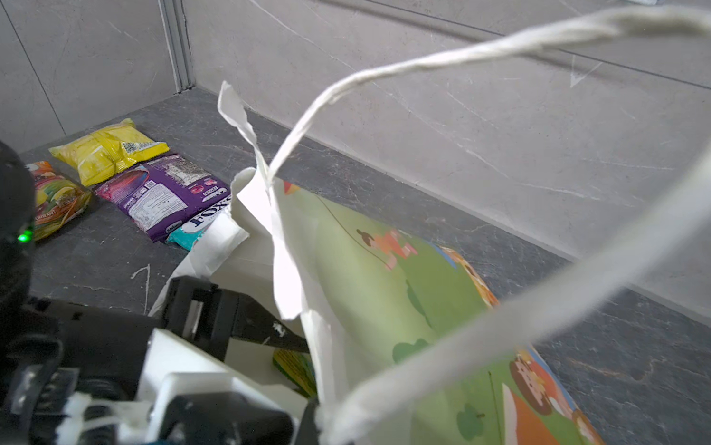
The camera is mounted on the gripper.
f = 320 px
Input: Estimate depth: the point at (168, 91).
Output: 0.744 metres
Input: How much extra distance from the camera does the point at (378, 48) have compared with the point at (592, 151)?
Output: 0.069 metres
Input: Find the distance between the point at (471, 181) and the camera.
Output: 0.547 metres
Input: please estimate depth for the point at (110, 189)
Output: 0.414 metres
